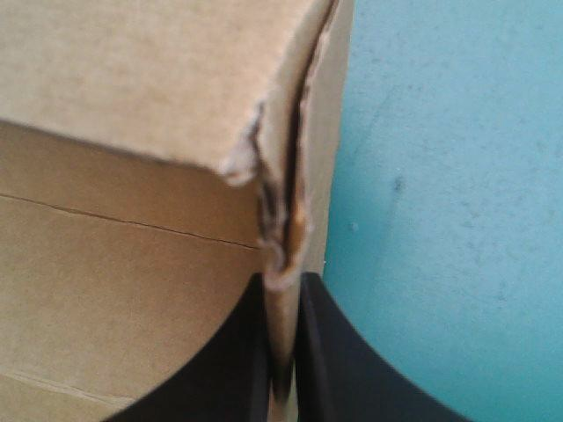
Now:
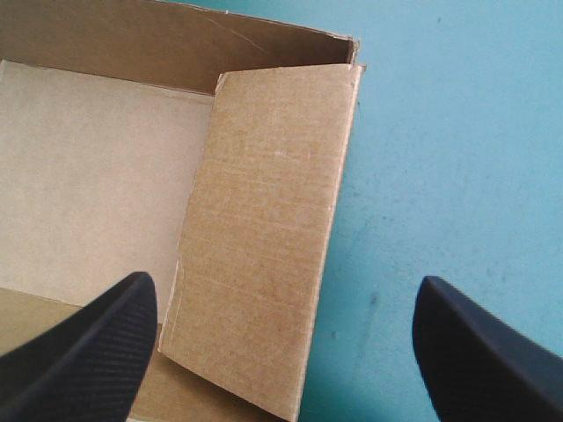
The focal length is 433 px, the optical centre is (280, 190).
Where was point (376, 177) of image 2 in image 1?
[399, 36]
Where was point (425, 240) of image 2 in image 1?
[460, 111]
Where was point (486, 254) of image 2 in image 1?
[535, 123]
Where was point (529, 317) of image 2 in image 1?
out of view
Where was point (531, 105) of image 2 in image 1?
out of view
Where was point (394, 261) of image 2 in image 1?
[422, 139]
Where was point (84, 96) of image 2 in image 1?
out of view
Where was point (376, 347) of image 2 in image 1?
[400, 238]
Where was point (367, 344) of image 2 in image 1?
[390, 235]
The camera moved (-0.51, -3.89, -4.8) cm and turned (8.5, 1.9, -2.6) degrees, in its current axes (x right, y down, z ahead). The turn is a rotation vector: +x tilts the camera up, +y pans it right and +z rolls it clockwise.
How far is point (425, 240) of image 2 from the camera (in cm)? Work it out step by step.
Match in image 1: (460, 111)
Lens distortion: small
Without the rotation = (460, 111) rotated by (-8.5, -1.9, 2.6) degrees = (443, 184)
Disparity in y = 184 - 240 = -56 px
Pixels from centre = 184 - 190 = -6 px
Depth = (focal length * move down - pixels from centre * move ahead) / disparity = (433 * (-3.89) - (-6) * (-4.8)) / (-56) = (-1684.37 - 28.8) / (-56) = -1713.17 / (-56) = 30.6 cm
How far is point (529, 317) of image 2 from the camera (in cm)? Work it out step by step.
Match in image 1: out of view, so can't triangulate
Estimated depth ~ 30.1 cm
